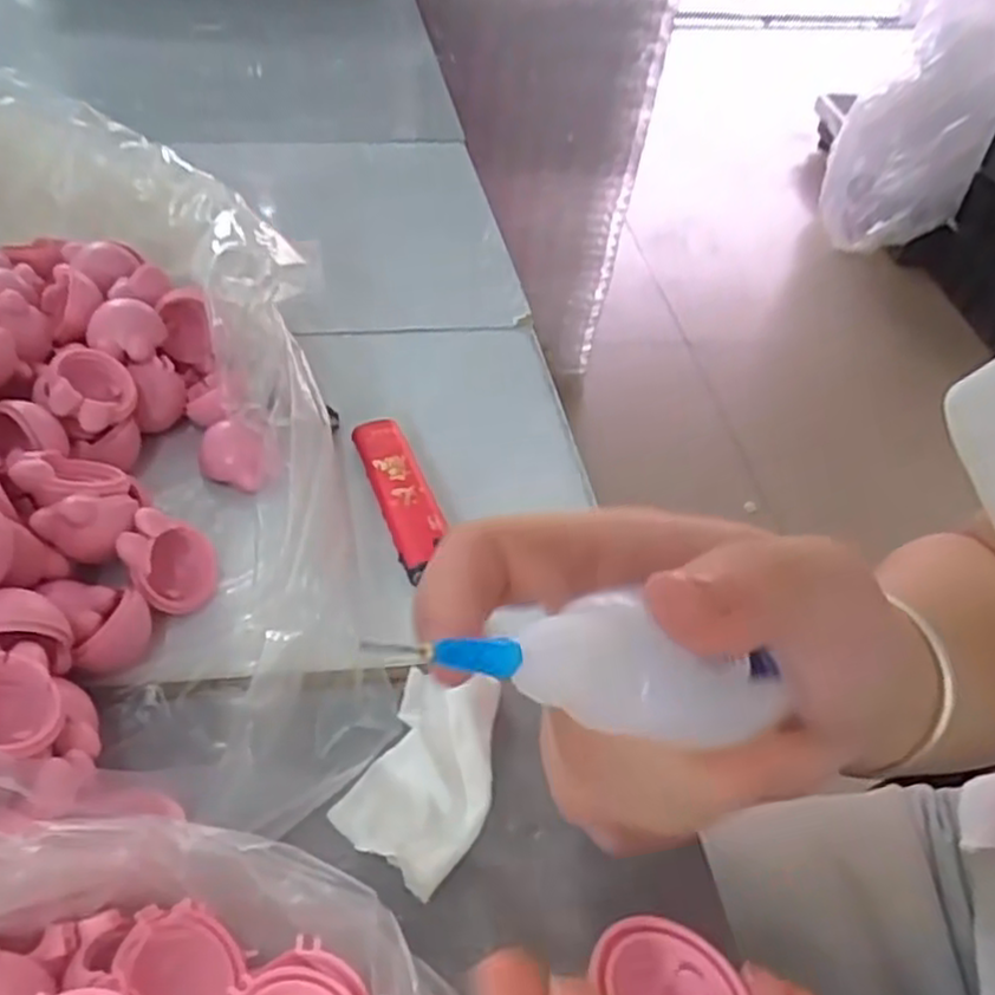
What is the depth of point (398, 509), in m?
0.30
